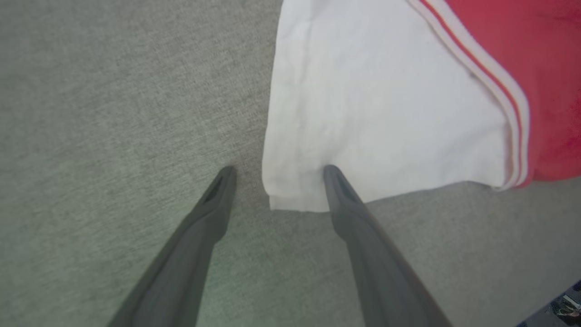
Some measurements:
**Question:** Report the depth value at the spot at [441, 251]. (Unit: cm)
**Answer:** 11.0 centimeters.

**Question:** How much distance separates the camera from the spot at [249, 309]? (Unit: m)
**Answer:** 0.101 meters.

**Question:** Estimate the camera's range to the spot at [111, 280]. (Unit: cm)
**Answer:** 9.7 centimeters.

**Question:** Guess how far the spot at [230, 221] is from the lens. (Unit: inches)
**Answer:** 4.0 inches.

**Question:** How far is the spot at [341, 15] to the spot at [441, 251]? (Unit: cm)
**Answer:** 13.2 centimeters.

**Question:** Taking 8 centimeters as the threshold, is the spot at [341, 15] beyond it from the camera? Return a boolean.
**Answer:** True

